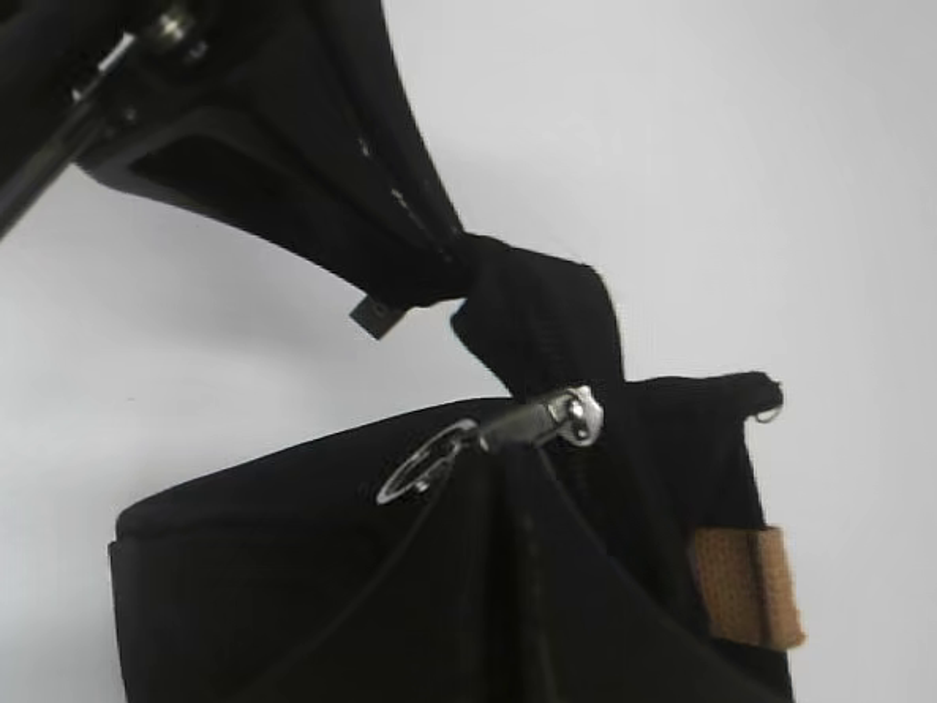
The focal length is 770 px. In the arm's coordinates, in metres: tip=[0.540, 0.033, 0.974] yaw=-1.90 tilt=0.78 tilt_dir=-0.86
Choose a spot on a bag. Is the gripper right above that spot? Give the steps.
Bag: at (556, 580)
Spot straight below the gripper: (253, 524)
Error right in the picture ≈ -0.013 m, after correcting for the viewing angle (in raw pixels, the point is right of the landing spot)
Error up in the picture ≈ -0.008 m
Picture right, in the arm's axes = (cos(yaw), sin(yaw)) = (cos(-1.90), sin(-1.90)) = (-0.323, -0.946)
Picture up, in the arm's axes = (-sin(yaw), cos(yaw)) = (0.946, -0.323)
Move = error right × picture right + error up × picture up = -0.013 × (-0.323, -0.946) + (-0.008) × (0.946, -0.323) = (-0.003, 0.015) m
Goal = tip + move = (0.540, 0.033) + (-0.003, 0.015) = (0.537, 0.048) m
Distance to move = √((-0.003)² + 0.015²) = 0.015 m
Lined up (within 0.02 m)? 0.015 < 0.02, so yes
